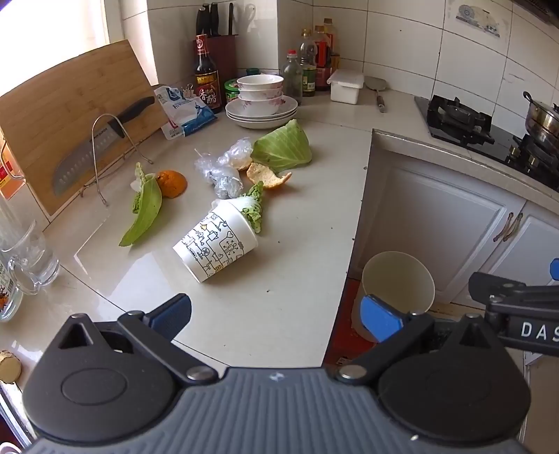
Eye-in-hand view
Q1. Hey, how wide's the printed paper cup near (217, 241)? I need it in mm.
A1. 58 mm

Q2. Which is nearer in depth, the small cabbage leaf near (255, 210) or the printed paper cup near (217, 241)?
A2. the printed paper cup

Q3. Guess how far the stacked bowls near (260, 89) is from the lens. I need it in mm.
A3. 522 mm

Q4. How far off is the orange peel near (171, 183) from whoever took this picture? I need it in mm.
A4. 415 mm

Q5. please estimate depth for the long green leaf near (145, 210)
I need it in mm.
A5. 346 mm

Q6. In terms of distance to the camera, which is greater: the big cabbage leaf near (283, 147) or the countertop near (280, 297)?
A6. the big cabbage leaf

